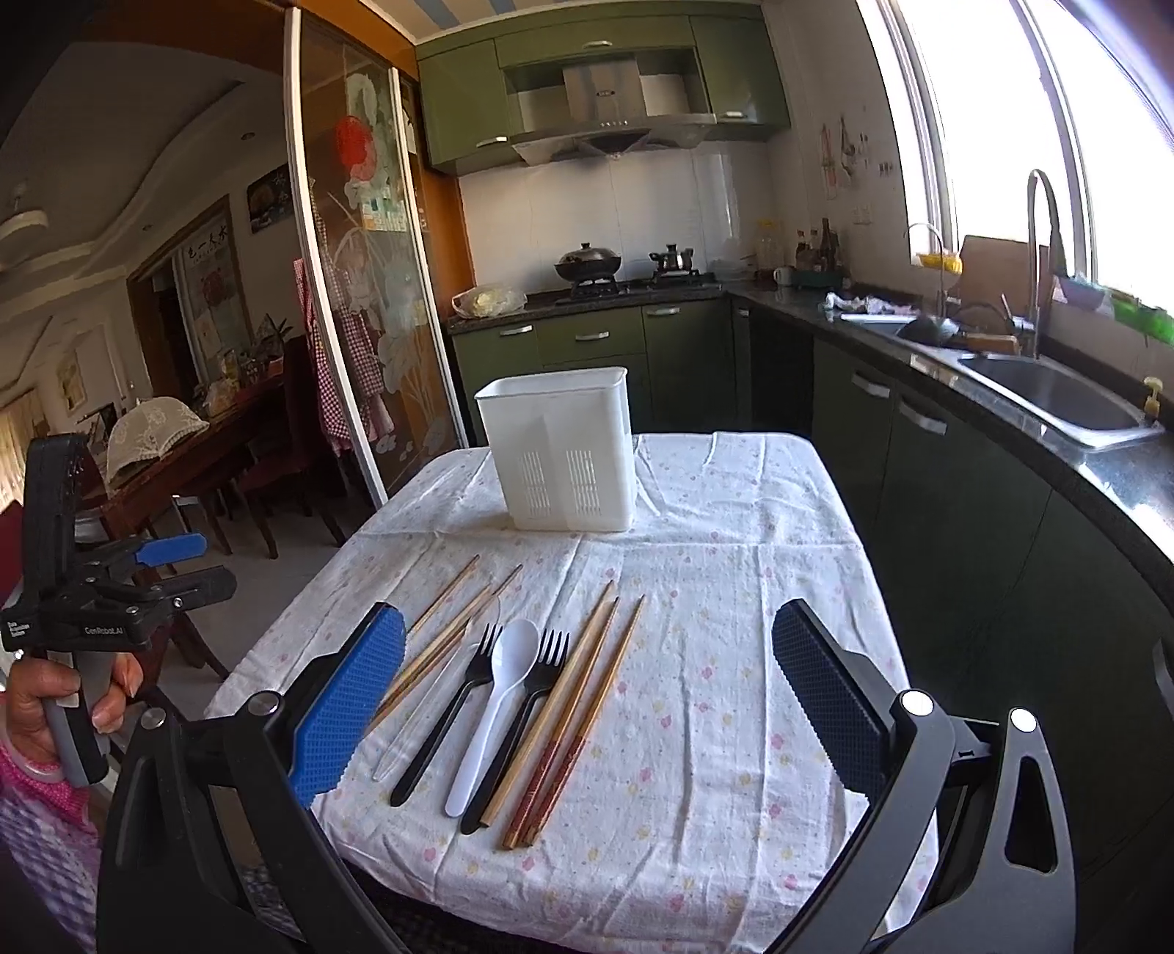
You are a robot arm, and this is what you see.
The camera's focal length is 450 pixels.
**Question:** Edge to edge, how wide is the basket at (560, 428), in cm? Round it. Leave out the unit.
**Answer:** 14

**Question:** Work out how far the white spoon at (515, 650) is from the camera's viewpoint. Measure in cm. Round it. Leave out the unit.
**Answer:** 34

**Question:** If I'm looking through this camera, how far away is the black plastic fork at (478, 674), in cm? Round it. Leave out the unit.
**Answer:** 32

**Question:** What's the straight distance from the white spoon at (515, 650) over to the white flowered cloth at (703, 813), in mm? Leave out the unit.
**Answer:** 191

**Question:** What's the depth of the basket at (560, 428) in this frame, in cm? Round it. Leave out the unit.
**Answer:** 42

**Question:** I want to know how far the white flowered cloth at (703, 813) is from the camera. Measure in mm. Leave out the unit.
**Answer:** 201

